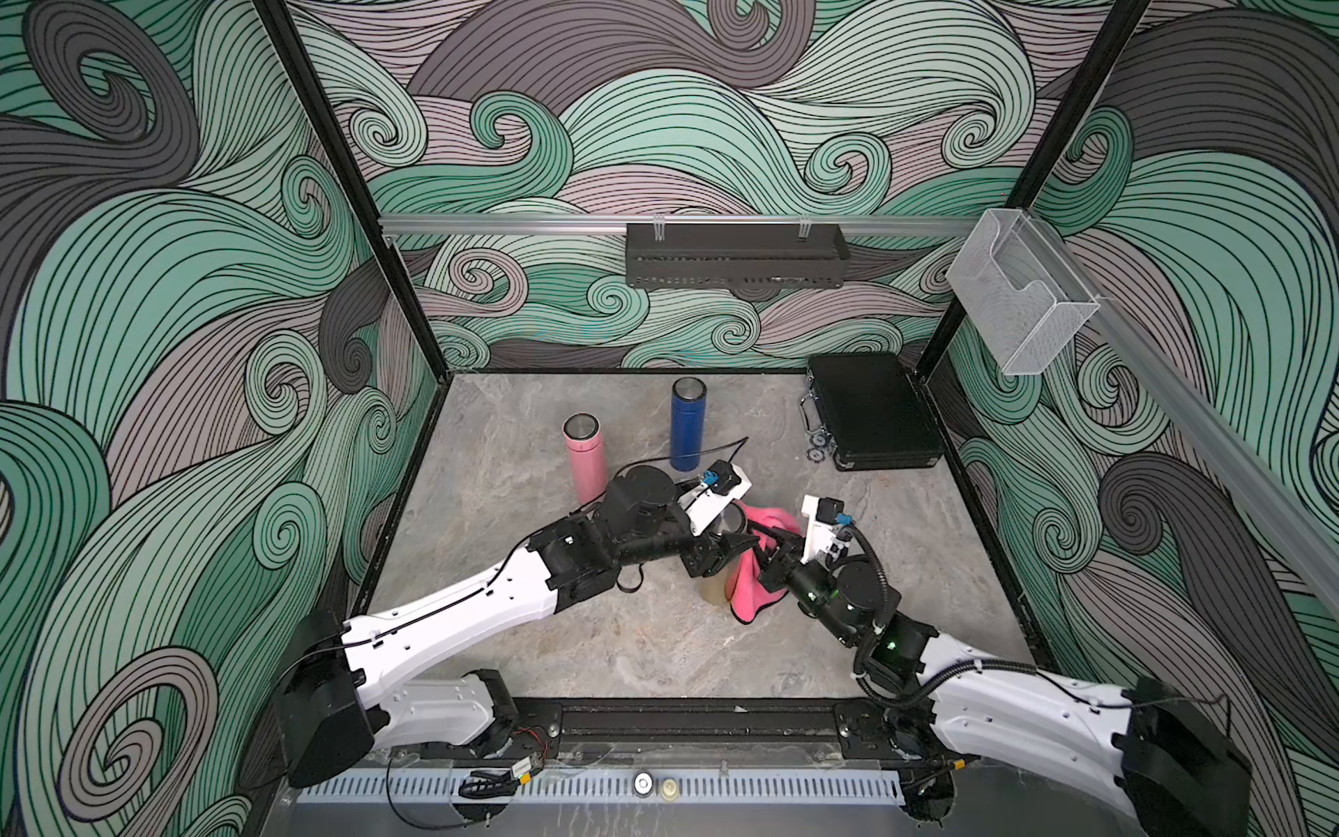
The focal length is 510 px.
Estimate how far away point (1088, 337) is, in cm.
80.6
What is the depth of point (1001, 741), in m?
0.557
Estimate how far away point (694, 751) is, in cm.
73.5
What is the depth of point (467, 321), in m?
1.172
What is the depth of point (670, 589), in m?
0.897
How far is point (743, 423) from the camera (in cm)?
114.2
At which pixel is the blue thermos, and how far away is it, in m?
(687, 393), 0.901 m
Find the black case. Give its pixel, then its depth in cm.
(853, 392), 115.3 cm
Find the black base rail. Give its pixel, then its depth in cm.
(554, 728), 74.4 cm
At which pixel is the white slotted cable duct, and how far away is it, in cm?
(791, 788), 70.6 cm
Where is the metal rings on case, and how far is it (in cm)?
(812, 416), 114.6 cm
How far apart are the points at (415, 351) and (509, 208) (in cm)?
42.9
